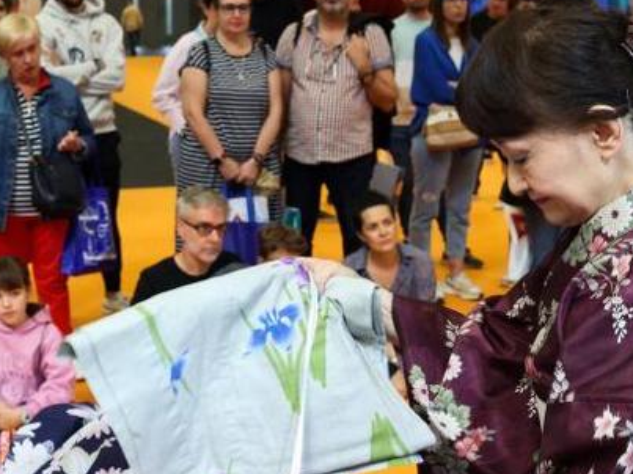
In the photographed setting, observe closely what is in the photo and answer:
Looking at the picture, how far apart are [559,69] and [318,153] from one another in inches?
145

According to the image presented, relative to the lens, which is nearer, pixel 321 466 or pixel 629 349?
pixel 629 349

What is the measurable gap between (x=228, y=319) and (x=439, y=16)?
4.28 metres

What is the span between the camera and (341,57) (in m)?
4.90

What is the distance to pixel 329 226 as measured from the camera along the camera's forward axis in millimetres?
7261

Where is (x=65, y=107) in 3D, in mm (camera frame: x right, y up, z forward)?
(-889, 460, 4455)

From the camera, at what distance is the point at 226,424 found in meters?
1.53

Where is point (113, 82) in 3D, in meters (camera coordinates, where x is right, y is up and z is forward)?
(-0.86, 0.66, 5.38)

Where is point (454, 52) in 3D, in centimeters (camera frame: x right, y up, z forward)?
(60, 80, 561)

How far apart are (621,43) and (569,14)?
57 mm

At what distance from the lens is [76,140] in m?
4.42

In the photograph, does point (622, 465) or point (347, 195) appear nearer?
point (622, 465)

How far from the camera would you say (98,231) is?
15.2 feet

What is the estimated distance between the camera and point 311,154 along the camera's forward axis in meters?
4.94

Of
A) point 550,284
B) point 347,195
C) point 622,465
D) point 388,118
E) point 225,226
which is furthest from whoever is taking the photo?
point 388,118

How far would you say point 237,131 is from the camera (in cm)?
473

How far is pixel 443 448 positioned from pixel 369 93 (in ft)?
11.4

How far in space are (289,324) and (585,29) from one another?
0.52 m

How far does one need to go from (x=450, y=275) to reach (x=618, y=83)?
15.1 ft

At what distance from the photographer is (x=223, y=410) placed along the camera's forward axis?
1.52 metres

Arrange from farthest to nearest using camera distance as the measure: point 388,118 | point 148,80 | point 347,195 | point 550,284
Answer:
point 148,80, point 388,118, point 347,195, point 550,284

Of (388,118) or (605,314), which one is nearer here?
(605,314)

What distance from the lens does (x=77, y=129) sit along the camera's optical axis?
4526 mm
